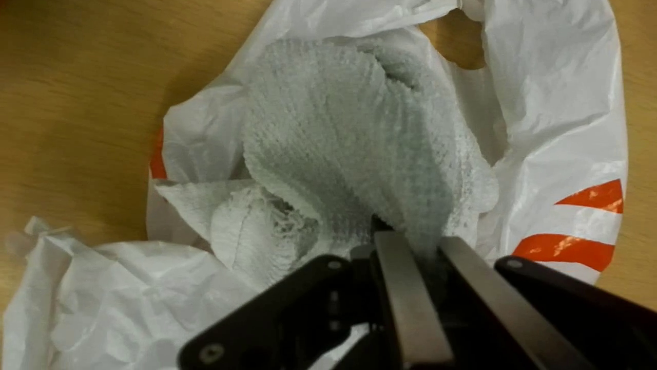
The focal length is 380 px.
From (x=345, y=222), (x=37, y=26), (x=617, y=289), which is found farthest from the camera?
(x=617, y=289)

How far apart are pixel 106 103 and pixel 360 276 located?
0.662 feet

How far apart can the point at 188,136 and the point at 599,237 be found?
0.898ft

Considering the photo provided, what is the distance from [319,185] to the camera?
152 millimetres

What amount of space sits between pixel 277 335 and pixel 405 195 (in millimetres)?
66

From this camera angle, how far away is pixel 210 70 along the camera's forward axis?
241 mm

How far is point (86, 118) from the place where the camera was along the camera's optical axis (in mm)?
233

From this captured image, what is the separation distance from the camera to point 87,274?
0.685ft

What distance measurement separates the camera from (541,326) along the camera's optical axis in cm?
8.4

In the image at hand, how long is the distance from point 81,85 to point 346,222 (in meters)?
0.189

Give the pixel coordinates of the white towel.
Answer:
(329, 117)

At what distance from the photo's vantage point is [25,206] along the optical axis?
24.0 cm

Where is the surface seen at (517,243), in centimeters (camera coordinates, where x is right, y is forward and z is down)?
(12.2, 24.6, 3.7)

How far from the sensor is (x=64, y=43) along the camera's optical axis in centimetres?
21.8

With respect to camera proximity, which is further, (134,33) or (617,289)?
(617,289)

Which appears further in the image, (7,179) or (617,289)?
(617,289)

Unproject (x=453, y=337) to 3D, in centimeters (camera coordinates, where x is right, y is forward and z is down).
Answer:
(2.9, 8.9, 3.6)

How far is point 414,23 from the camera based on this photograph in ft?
0.812
